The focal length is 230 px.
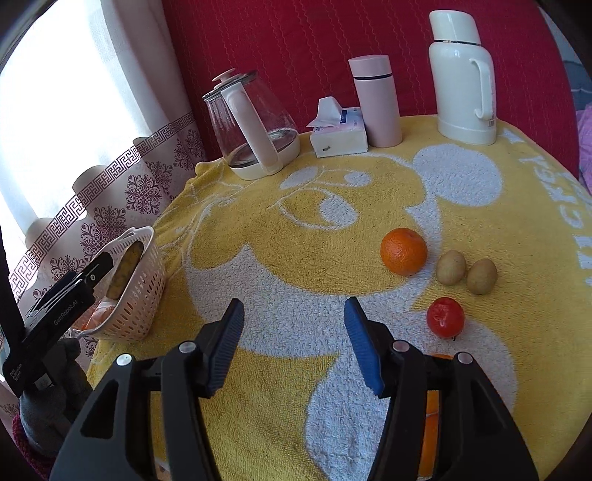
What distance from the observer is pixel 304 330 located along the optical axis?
17.2 cm

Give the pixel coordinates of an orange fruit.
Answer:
(431, 418)

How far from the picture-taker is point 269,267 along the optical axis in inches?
9.16

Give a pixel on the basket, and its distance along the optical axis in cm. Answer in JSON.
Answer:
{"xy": [137, 292], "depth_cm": 19.2}

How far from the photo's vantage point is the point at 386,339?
81mm

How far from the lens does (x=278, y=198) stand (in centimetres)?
30.5

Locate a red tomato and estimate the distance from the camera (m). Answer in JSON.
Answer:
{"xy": [445, 317], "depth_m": 0.117}

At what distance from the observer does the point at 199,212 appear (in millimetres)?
354

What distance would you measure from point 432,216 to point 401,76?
2.107 ft

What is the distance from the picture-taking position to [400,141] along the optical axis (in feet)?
1.092

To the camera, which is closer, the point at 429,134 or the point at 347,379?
the point at 347,379

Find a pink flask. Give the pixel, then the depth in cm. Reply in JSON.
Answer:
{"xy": [375, 100], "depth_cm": 28.1}

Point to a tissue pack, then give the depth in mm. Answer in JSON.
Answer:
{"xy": [338, 133], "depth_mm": 329}

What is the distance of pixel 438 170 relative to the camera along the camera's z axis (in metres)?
0.241

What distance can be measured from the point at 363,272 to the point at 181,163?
2.510ft

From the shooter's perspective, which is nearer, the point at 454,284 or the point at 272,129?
the point at 454,284

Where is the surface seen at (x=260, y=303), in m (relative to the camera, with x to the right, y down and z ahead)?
(-0.031, 0.055, 0.203)

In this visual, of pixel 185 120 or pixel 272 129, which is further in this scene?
pixel 185 120

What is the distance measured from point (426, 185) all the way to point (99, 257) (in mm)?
354

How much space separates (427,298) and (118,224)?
2.451 feet

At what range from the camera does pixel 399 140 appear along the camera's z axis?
330mm

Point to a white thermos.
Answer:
(462,74)

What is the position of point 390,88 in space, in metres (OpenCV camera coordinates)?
(0.146, -0.235, 0.264)
